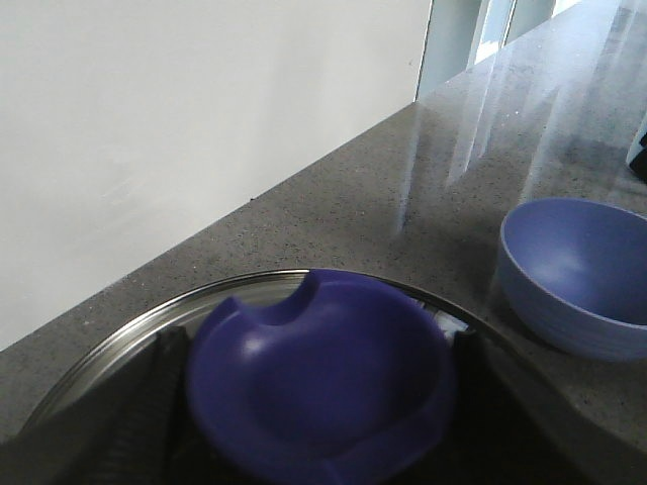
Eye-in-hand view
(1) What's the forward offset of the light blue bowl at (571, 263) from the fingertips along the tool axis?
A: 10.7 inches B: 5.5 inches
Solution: A: 10.7 inches
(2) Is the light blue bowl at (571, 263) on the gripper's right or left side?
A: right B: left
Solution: A: right
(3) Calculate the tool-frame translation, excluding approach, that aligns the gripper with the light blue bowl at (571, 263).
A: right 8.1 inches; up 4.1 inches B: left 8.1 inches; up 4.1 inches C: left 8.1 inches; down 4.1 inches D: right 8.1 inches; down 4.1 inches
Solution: D: right 8.1 inches; down 4.1 inches
